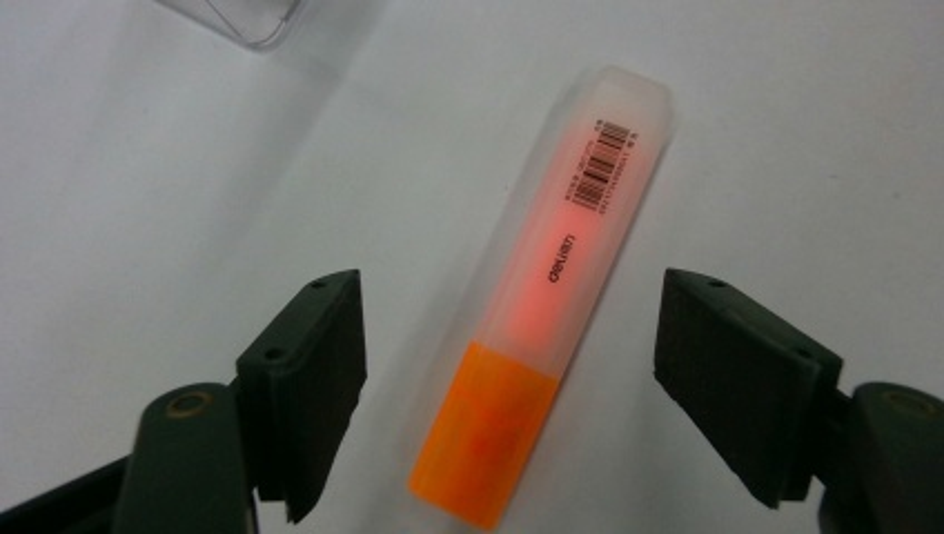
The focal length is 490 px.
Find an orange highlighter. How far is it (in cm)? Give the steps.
Location: (499, 397)
Edges: (502, 276), (588, 313)
Apparent size = √((588 - 502)² + (313 - 276)²) = 94 px
Physical size ≈ 2.4 cm
Distance = focal length · physical size / apparent size = 490 · 2.4 / 94 = 12.5 cm
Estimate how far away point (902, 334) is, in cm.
12.4
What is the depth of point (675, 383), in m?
0.09
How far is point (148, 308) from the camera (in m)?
0.14
